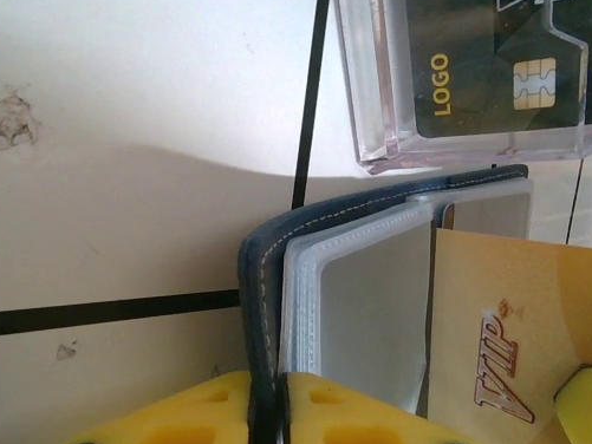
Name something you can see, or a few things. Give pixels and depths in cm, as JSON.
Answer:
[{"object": "white tiled table", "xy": [101, 115], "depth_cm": 7.6}, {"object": "gold card", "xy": [514, 338], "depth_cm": 13.0}, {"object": "card holder", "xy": [362, 304], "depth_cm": 11.3}]

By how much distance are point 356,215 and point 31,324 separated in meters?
0.072

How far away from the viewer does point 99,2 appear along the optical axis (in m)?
0.073

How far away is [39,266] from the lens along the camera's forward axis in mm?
73

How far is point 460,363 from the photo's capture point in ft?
0.460

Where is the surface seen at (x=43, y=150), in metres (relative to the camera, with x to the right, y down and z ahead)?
(-0.040, -0.011, 0.070)

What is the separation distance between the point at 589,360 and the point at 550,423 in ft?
0.070

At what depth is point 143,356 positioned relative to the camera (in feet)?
0.291

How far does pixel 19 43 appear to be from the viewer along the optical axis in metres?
0.066

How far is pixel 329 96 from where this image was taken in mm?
112

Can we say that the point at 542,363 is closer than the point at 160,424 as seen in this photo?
No

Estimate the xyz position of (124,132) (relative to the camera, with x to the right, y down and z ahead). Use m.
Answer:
(-0.030, -0.015, 0.079)

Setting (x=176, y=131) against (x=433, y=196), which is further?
(x=433, y=196)

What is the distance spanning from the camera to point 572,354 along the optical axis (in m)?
0.122

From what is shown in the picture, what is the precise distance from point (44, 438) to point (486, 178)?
0.150 m

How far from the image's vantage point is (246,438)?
0.066m

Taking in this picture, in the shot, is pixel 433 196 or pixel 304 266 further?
pixel 433 196

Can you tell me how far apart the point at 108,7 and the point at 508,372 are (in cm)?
13.1
